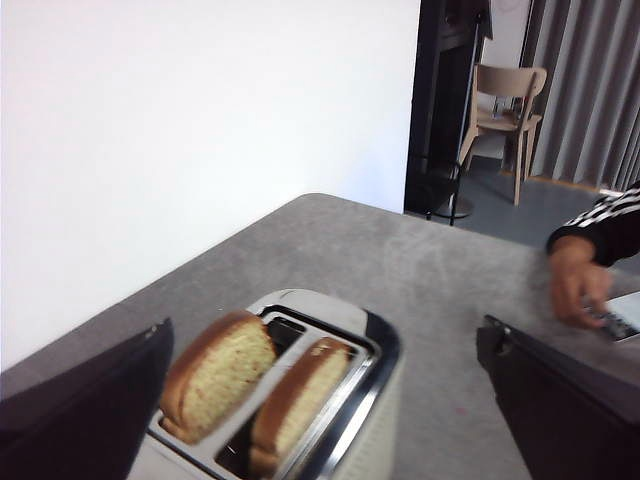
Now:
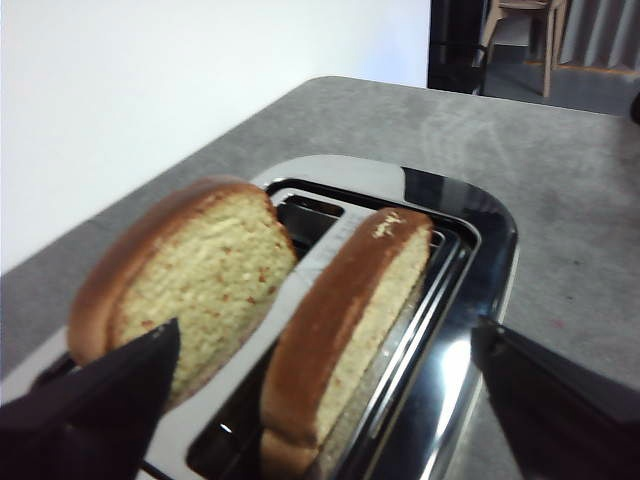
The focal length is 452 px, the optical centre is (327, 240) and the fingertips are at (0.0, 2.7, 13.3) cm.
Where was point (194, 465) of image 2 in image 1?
[218, 461]
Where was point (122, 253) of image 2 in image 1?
[191, 354]
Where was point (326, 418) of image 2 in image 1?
[283, 441]
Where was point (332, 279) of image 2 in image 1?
[292, 374]
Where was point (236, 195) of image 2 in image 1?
[247, 323]
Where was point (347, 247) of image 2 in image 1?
[301, 358]
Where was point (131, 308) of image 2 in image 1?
[192, 382]
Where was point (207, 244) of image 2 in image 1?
[229, 349]
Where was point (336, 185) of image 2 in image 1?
[304, 312]
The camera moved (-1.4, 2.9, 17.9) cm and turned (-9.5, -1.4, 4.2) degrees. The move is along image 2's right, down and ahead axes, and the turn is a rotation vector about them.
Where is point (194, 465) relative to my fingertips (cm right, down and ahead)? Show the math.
Match in image 1: (218, 461)
Lens distortion: small
Without the rotation = (218, 461) rotated by (9.5, 1.4, -4.2) degrees = (249, 380)
Shift in y = 380 − 465 = -85 px
Pixels from centre = 380 − 240 = 140 px
Depth = (focal length × move down − pixels from centre × move ahead) / shift = (452 × 2.9 − 140 × 17.9) / (-85) = (1310.8 − 2506) / (-85) = -1195.2 / (-85) = 14.1 cm
Right of the camera = (x − centre x) × depth / focal length = (194 − 327) × 14.1 / 452 = -4.1 cm
Down from the camera = (y − centre y) × depth / focal length = (465 − 240) × 14.1 / 452 = 7.0 cm
Offset = (right, down, depth) − fingertips = (-4.1, 7.0, 14.1) − (0.0, 2.7, 13.3) = (-4.1, 4.3, 0.8) cm
Between the fingers? no
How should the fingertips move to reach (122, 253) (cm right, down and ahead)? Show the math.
Match in image 1: (191, 354)
Lens distortion: small
Without the rotation = (191, 354) rotated by (9.5, 1.4, -4.2) degrees = (212, 285)
Shift in x = 212 − 122 = 90 px
Pixels from centre = 212 − 327 = -115 px
Depth = (focal length × move right − pixels from centre × move ahead) / shift = (452 × (-1.4) − (-115) × 17.9) / 90 = (-632.8 − (-2058.5)) / 90 = 1425.7 / 90 = 15.8 cm
Right of the camera = (x − centre x) × depth / focal length = (122 − 327) × 15.8 / 452 = -7.2 cm
Down from the camera = (y − centre y) × depth / focal length = (253 − 240) × 15.8 / 452 = 0.5 cm
Offset = (right, down, depth) − fingertips = (-7.2, 0.5, 15.8) − (0.0, 2.7, 13.3) = (-7.2, -2.2, 2.5) cm
Between the fingers? no
